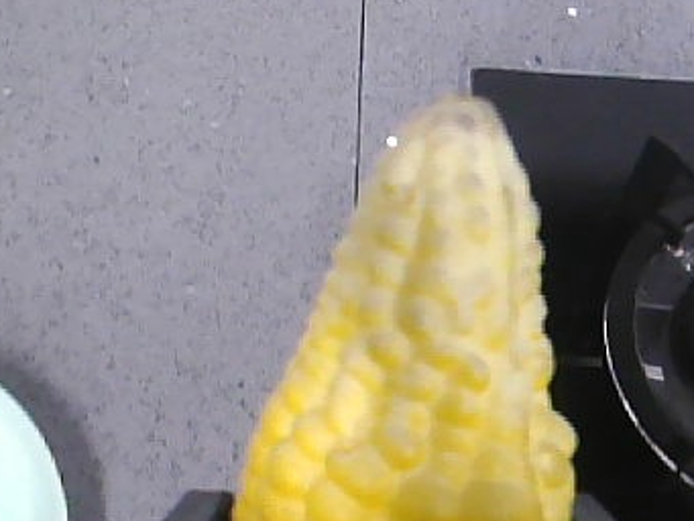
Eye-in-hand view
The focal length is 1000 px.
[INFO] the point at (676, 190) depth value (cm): 50
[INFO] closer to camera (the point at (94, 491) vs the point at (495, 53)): point at (94, 491)
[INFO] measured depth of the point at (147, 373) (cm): 45
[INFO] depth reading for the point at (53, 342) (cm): 46
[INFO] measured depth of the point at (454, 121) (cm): 11
